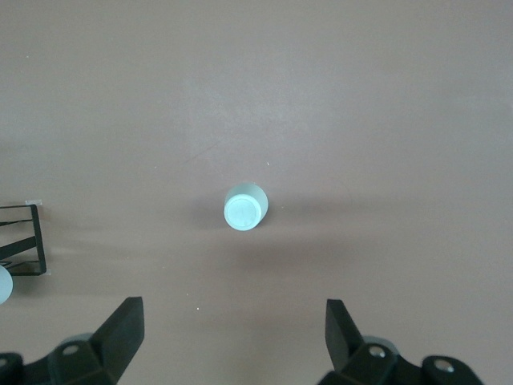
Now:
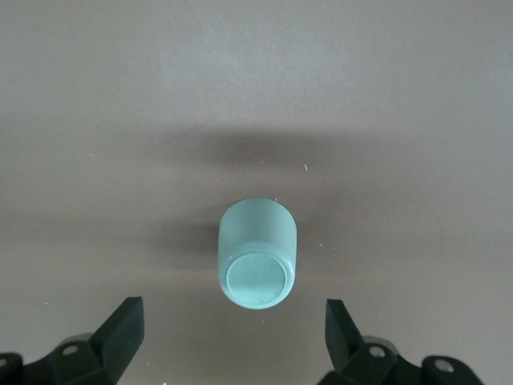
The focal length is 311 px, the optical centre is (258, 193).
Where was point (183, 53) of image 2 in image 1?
[201, 112]
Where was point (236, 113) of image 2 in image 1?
[229, 139]
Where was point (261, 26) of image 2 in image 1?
[238, 96]
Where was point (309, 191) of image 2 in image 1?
[272, 177]
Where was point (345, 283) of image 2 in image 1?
[300, 230]
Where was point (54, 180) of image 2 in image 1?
[136, 182]
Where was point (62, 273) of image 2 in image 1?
[138, 237]
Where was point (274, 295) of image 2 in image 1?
[251, 221]
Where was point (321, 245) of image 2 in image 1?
[282, 207]
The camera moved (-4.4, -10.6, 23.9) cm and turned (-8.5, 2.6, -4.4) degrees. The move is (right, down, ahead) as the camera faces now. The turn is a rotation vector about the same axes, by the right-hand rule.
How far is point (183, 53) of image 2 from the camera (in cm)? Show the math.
Match in image 1: (201, 112)
Lens distortion: small
Without the rotation = (201, 112) rotated by (8.5, -2.6, 4.4) degrees = (191, 54)
Disparity in x = 191 - 183 = 8 px, too small to triangulate
Estimated depth ≈ 26.1 cm
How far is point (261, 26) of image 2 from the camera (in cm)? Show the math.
Match in image 1: (238, 96)
Lens distortion: small
Without the rotation = (238, 96) rotated by (8.5, -2.6, 4.4) degrees = (232, 40)
Disparity in x = 232 - 261 = -29 px
Pixels from centre = 232 - 258 = -26 px
Depth = (focal length * move right - pixels from centre * move ahead) / disparity = (311 * (-4.4) - (-26) * 23.9) / (-29) = (-1368.4 - (-621.4)) / (-29) = -747 / (-29) = 25.8 cm
